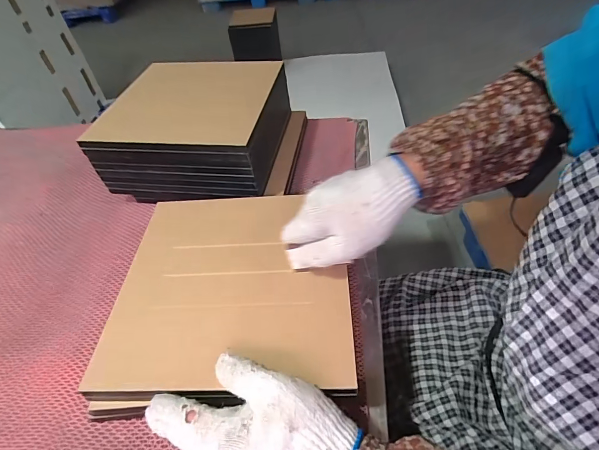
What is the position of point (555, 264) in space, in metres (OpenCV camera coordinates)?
(0.180, 0.028, 0.251)

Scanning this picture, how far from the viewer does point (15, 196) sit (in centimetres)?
59.9

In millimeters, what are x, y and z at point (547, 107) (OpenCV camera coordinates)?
(229, -108, 329)

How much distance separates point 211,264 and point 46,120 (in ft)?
5.120

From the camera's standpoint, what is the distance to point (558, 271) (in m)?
0.247

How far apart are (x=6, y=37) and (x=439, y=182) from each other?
67.74 inches

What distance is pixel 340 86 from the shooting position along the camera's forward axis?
2.091m

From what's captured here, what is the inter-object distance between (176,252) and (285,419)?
0.233 meters

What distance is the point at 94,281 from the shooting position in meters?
0.472

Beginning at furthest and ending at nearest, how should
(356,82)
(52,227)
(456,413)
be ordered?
1. (356,82)
2. (52,227)
3. (456,413)

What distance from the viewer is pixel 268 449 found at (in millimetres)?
264

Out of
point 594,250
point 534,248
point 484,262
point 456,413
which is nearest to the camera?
point 594,250

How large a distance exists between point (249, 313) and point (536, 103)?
0.334m

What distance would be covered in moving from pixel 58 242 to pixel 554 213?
23.93 inches

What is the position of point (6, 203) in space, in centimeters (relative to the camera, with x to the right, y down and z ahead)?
(-48.2, -3.5, 58.6)

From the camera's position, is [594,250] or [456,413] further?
[456,413]

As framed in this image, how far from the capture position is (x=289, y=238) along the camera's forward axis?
35.5 cm

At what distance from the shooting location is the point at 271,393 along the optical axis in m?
0.273

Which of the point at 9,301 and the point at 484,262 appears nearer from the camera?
the point at 9,301

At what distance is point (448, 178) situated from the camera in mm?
324

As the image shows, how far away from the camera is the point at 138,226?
535 mm

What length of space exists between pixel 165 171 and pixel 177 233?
115mm

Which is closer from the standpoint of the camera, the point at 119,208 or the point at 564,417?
the point at 564,417
